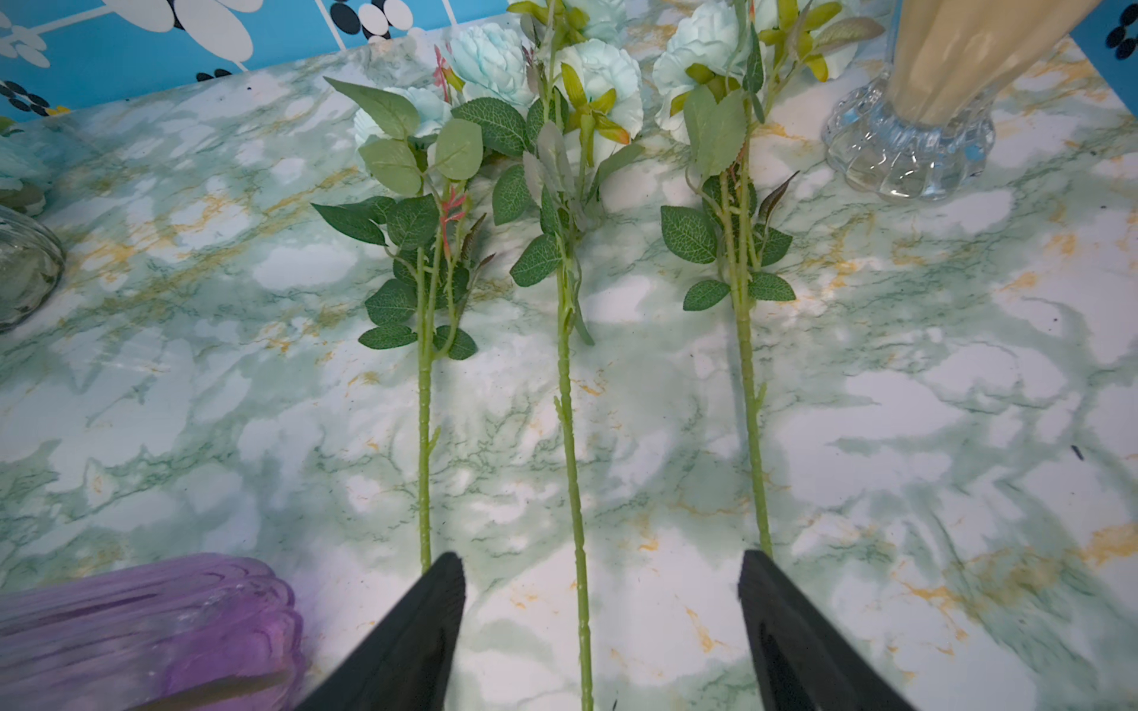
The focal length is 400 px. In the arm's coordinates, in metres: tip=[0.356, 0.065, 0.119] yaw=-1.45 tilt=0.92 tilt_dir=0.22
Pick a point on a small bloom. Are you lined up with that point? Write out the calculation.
Small bloom: pixel (488, 48)
Spot straight below the gripper: (622, 563)
Gap right in the picture: about -0.075 m
Gap up in the picture: about 0.278 m
Picture right, in the arm's axes = (cos(yaw), sin(yaw)) = (cos(-1.45), sin(-1.45)) = (0.121, -0.993)
Picture up, in the arm's axes = (-sin(yaw), cos(yaw)) = (0.993, 0.121)
Move = gap right * picture right + gap up * picture up = -0.075 * (0.121, -0.993) + 0.278 * (0.993, 0.121) = (0.267, 0.108) m
Target = tip + move = (0.356, 0.065) + (0.267, 0.108) = (0.623, 0.173) m
Length of the move = sqrt(0.267^2 + 0.108^2) = 0.288 m
Lined up (within 0.02 m)? 0.288 >= 0.02, so no
